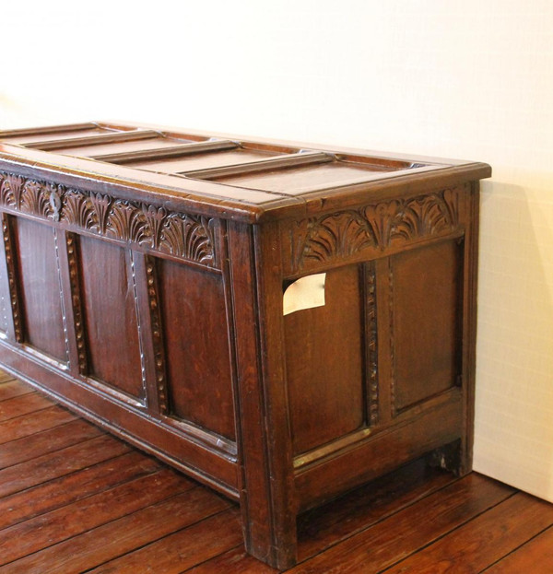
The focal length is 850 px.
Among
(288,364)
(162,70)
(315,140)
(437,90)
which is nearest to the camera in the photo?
(288,364)

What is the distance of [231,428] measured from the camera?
85.7 inches

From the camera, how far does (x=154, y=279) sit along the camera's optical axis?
2275 mm

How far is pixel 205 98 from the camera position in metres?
3.29

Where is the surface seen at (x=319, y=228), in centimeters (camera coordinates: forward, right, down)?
(197, 10, -14)

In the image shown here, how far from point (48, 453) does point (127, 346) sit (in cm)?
55

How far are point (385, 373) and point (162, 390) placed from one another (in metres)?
0.62

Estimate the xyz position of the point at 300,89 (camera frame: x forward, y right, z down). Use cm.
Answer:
(286, 8, -66)

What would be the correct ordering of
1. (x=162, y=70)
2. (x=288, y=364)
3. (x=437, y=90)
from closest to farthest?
(x=288, y=364) → (x=437, y=90) → (x=162, y=70)

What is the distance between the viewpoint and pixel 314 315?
2.06 metres

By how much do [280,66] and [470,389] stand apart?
1.27 metres

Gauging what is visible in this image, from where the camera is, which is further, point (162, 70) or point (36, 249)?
point (162, 70)

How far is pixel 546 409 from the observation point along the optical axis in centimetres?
234

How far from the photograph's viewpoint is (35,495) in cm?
250

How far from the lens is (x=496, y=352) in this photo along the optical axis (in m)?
2.43

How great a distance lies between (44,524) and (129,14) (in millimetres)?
2147

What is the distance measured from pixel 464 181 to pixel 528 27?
1.36 feet

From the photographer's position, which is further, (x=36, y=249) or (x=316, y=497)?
(x=36, y=249)

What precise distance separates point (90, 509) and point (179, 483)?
27cm

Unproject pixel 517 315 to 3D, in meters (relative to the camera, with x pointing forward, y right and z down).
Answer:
(2.35, 0.66, 0.08)

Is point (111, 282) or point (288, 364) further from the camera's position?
point (111, 282)

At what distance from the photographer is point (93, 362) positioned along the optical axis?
268cm

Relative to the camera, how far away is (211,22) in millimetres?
3154
